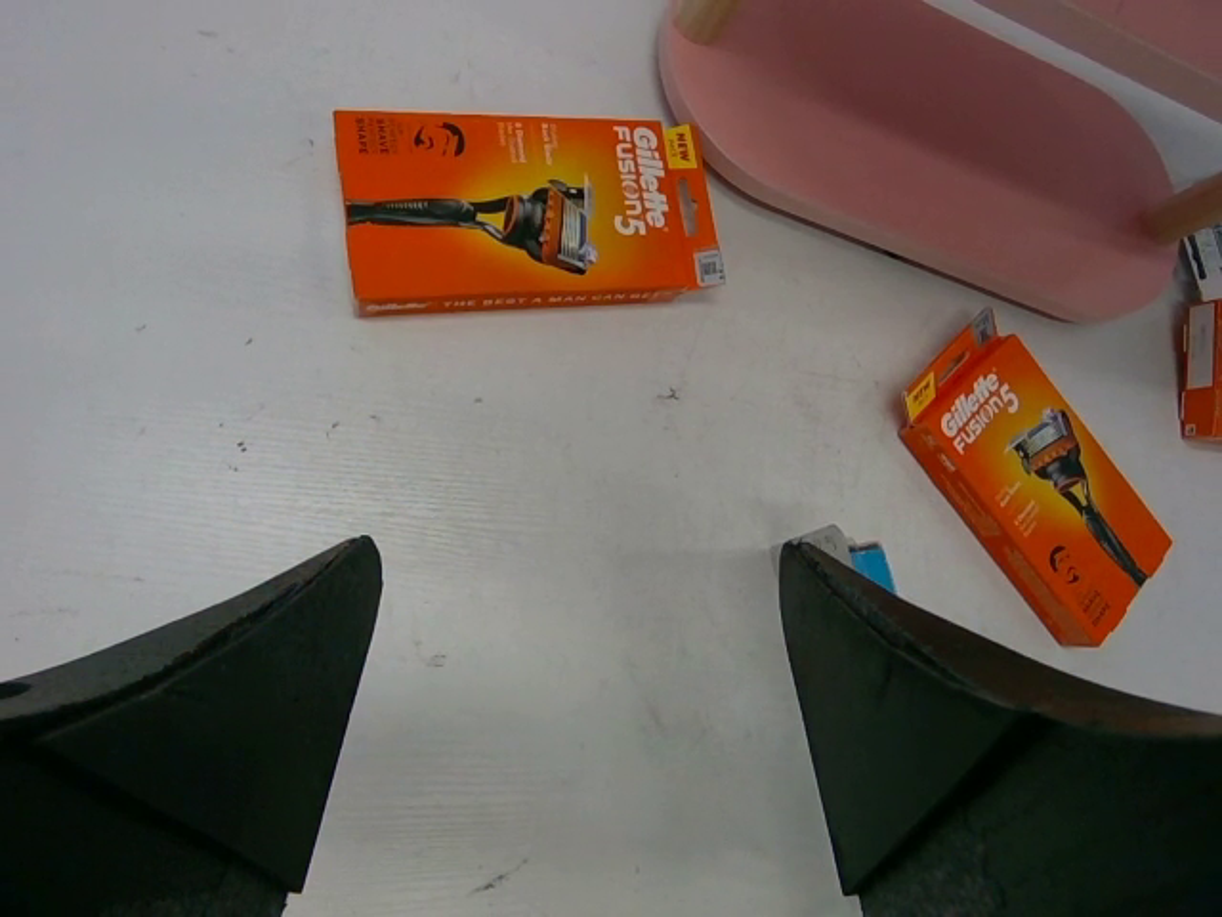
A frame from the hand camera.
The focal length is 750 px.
Input: How long is the orange pack at (995, 434) physically, in millimetres? Leave out the unit.
Output: 194
Input: please estimate depth for the orange pack at (995, 434)
Report lengths in millimetres. Leave out the unit.
Output: 453
Input: How far away from the viewer does the wooden post at (701, 33) sit, in millimetres? Leave out the unit.
Output: 425
